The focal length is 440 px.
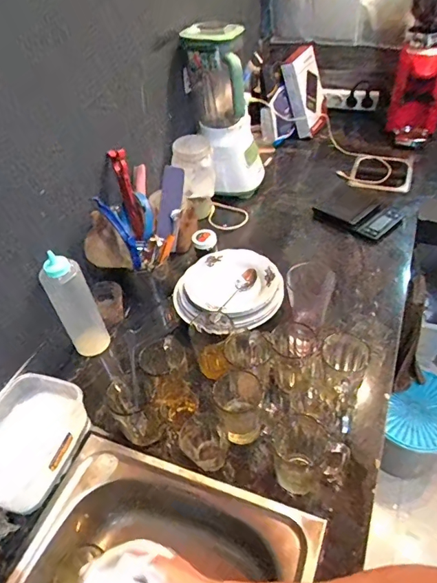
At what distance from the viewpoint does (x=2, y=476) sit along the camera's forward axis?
689 millimetres

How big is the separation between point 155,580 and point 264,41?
154.9cm

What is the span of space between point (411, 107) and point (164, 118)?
71.6 centimetres

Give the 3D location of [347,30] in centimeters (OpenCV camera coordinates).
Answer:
(38.6, -78.1, 131.5)

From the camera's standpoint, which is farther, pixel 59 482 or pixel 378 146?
pixel 378 146

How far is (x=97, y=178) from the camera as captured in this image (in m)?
0.87

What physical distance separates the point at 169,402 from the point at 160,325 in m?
0.26

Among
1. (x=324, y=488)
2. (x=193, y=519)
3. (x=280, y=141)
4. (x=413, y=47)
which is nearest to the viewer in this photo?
(x=324, y=488)

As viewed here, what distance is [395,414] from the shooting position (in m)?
1.37

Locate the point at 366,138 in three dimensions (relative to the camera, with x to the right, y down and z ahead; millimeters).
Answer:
(517, -536, 1529)

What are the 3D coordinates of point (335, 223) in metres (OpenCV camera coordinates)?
(0.287, -0.167, 1.073)

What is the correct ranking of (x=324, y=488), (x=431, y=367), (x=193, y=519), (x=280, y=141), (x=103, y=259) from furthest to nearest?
1. (x=431, y=367)
2. (x=280, y=141)
3. (x=103, y=259)
4. (x=193, y=519)
5. (x=324, y=488)

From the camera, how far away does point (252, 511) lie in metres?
0.63

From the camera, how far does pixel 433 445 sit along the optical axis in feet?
4.30

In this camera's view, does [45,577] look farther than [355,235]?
No

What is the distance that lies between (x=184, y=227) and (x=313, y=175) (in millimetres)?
554

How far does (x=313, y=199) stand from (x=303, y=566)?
93.1 cm

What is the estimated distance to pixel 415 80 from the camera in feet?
3.98

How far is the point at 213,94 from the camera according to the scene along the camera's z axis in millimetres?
1041

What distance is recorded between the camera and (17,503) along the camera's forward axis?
0.67 metres

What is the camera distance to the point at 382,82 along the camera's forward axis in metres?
1.30

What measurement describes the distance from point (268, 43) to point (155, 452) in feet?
4.42

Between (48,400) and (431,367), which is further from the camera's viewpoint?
(431,367)
